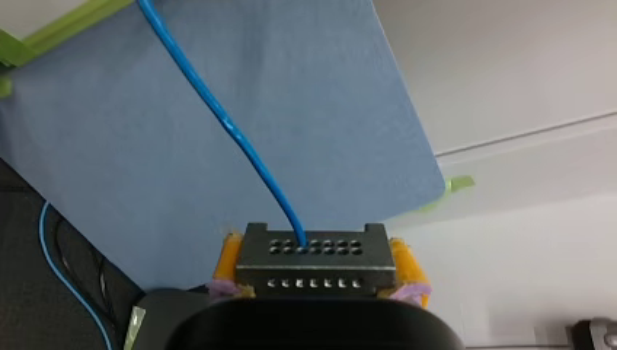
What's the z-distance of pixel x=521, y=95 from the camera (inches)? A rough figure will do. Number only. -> 27
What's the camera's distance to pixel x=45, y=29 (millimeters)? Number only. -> 543
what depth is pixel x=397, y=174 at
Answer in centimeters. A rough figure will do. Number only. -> 73
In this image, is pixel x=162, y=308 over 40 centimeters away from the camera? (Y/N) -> Y
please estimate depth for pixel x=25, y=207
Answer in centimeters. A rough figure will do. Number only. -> 76
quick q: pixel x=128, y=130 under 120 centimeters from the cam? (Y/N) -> Y
